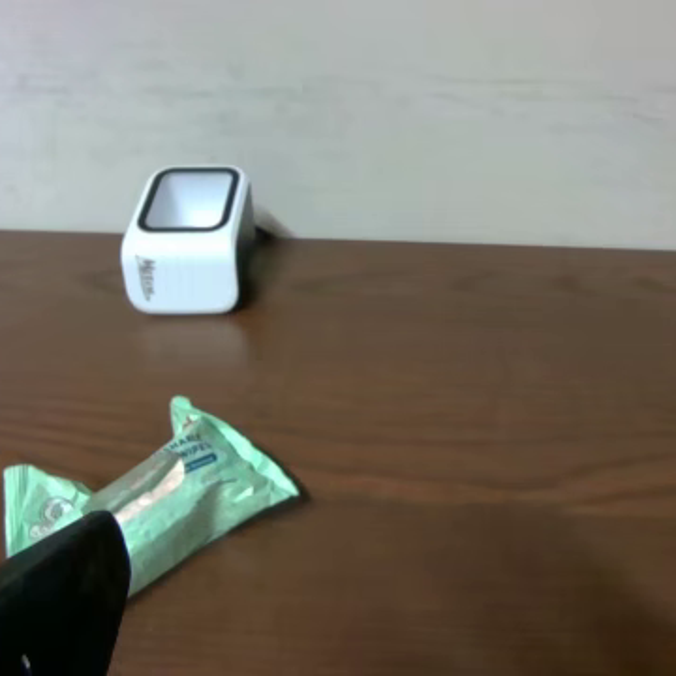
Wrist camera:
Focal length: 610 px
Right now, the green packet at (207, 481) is 21 cm from the gripper tips.
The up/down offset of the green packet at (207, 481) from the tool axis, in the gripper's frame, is 10 cm down.
